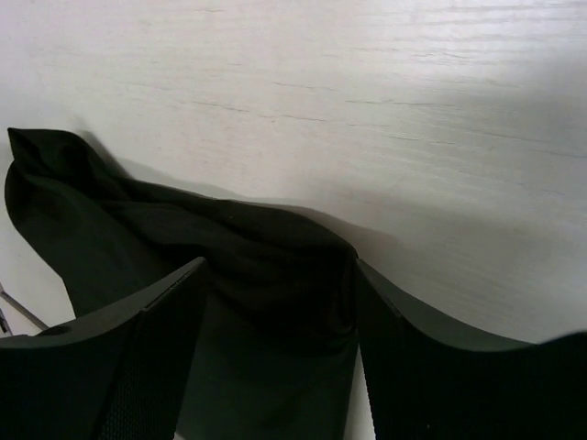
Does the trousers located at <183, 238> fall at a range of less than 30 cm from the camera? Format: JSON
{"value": true}

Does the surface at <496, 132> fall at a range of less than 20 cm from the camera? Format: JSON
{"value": true}

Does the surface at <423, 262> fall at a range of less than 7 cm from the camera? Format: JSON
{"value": false}

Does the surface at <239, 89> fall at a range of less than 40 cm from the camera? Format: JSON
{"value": true}

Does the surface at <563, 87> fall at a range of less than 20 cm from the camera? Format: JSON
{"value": true}

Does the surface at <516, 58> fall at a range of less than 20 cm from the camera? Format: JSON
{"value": true}

